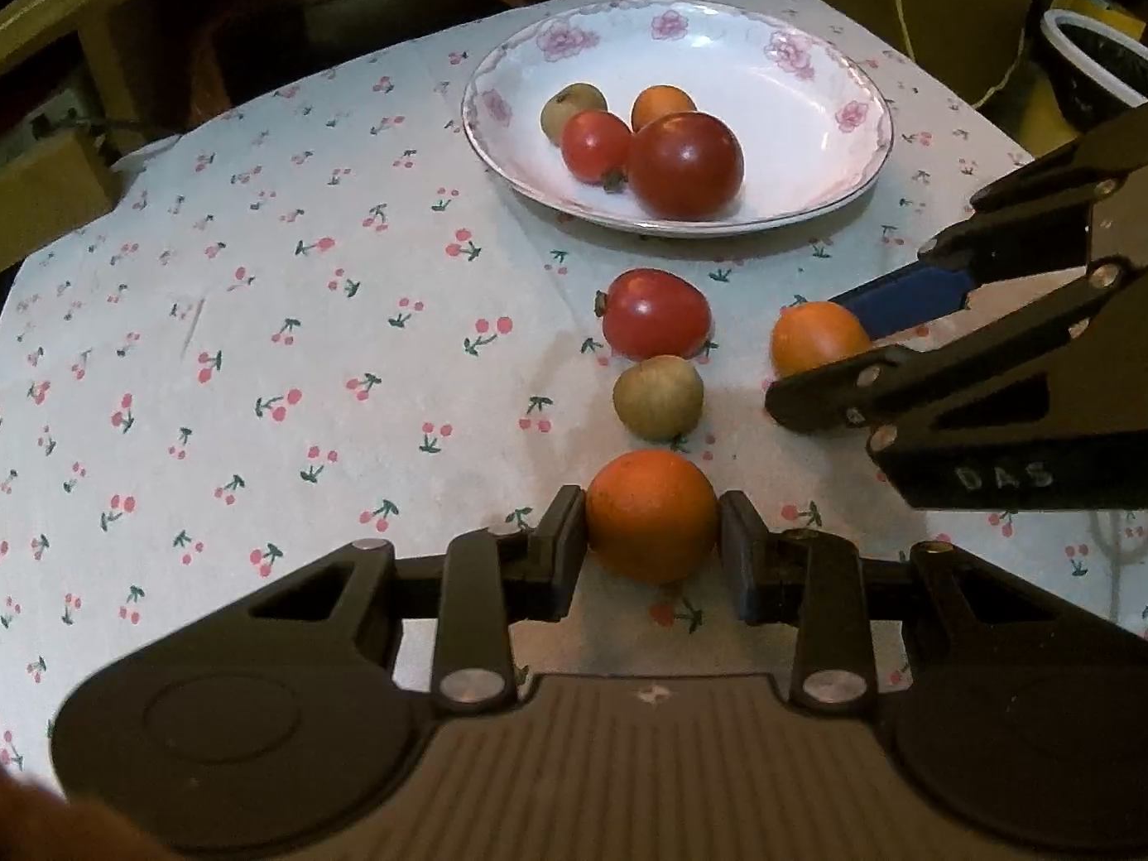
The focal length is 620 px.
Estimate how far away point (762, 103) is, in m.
0.282
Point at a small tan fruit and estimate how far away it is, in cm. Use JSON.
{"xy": [658, 396], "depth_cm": 17.4}
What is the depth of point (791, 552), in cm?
10.5
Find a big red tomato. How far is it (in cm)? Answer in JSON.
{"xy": [654, 313], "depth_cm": 18.8}
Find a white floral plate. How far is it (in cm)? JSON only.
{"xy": [810, 122], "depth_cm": 27.0}
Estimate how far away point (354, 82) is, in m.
0.301
